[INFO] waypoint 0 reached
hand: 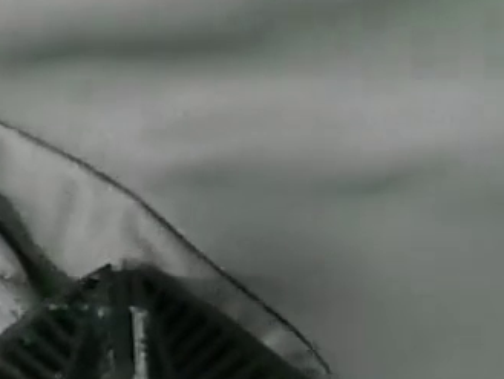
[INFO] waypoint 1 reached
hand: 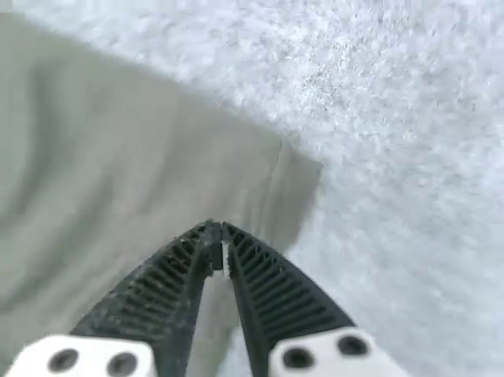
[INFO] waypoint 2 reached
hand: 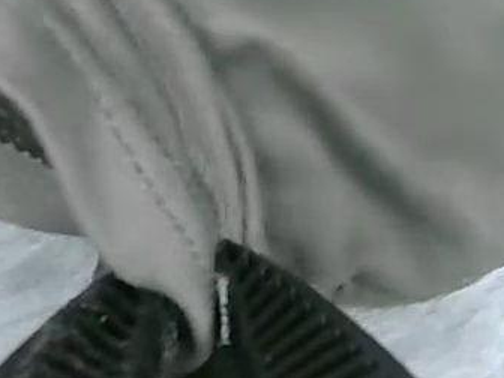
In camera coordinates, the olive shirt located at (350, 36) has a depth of 6 inches.
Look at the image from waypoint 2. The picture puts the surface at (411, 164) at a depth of 7 inches.
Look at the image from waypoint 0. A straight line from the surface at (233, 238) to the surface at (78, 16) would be 2 inches long.
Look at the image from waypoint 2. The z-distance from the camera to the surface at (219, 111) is 6 inches.
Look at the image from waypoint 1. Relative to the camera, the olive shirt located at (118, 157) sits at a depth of 7 inches.
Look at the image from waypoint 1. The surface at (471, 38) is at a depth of 8 inches.
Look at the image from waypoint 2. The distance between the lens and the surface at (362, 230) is 7 inches.
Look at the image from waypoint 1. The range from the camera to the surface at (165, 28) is 7 inches.
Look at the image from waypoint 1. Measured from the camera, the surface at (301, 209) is 7 inches away.
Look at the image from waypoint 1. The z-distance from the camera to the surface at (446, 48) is 8 inches.
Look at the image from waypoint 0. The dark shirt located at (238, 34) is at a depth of 4 inches.
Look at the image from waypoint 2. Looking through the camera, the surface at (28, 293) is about 7 inches away.
